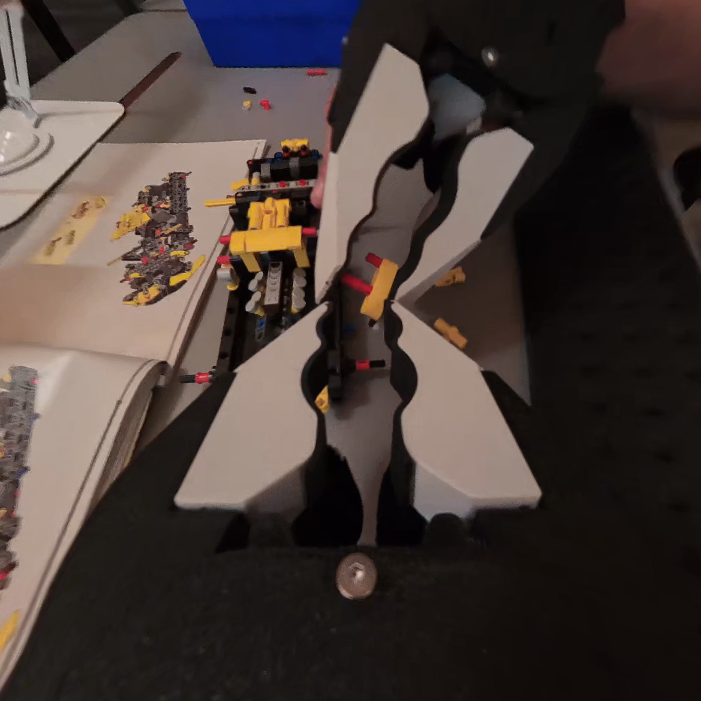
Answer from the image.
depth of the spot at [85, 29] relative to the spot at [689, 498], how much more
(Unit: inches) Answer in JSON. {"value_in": 89.3}
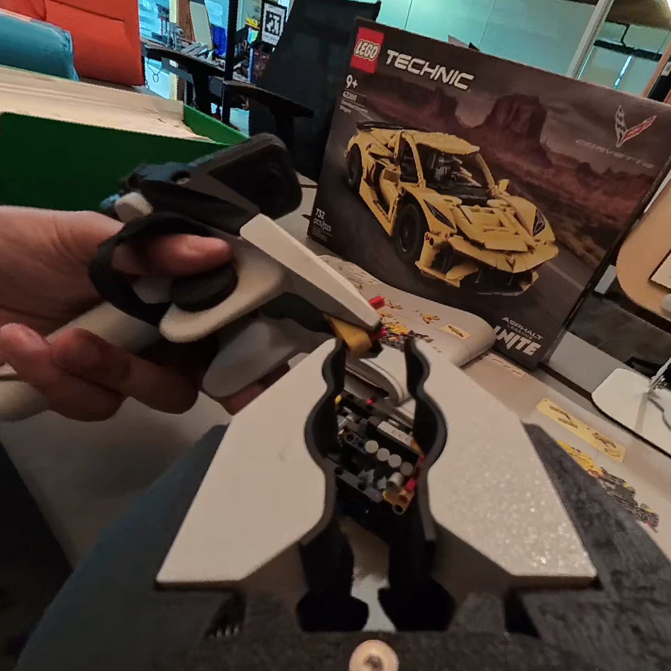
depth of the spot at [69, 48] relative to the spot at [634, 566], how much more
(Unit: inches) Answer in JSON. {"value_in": 33.3}
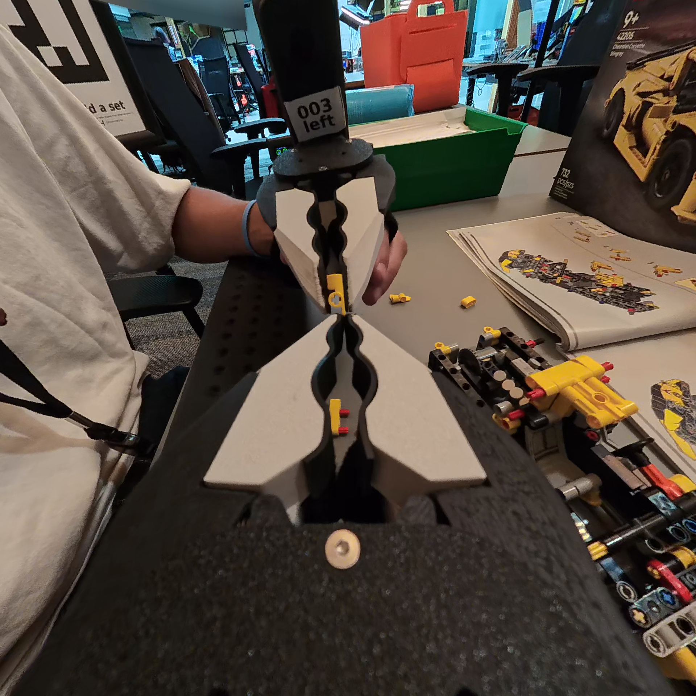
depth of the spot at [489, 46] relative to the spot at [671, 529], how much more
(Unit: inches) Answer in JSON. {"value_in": 157.4}
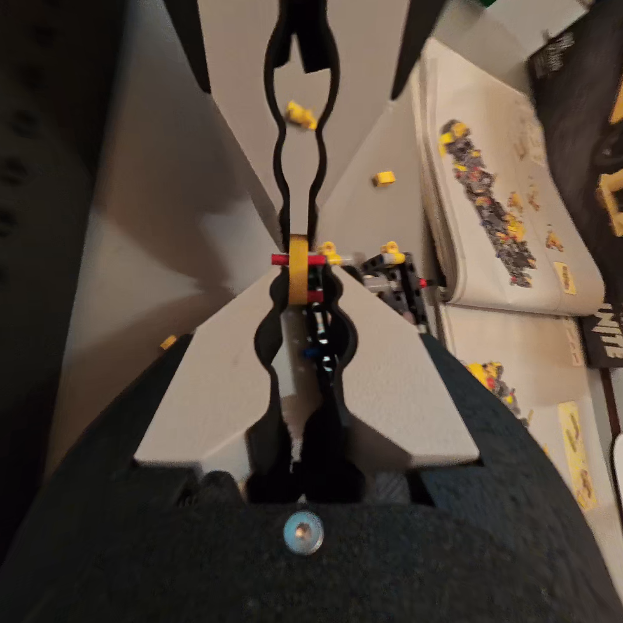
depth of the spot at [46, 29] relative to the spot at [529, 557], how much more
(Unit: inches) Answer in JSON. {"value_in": 3.5}
